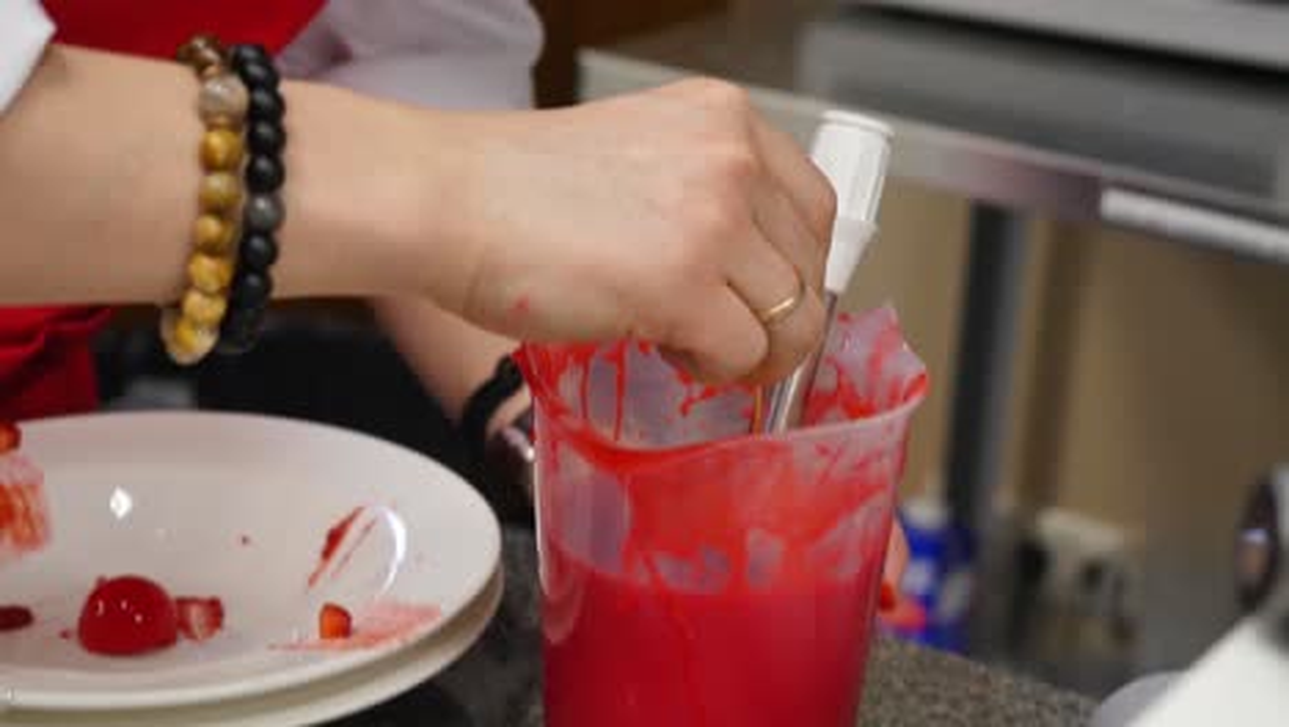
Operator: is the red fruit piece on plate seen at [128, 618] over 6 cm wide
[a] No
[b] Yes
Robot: a
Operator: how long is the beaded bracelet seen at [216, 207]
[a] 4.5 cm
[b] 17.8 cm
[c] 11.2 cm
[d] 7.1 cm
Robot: d
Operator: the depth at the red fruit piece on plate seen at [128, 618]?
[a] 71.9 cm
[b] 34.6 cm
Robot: a
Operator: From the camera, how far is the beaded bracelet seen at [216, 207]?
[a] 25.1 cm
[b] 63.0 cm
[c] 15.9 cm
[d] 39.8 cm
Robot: b
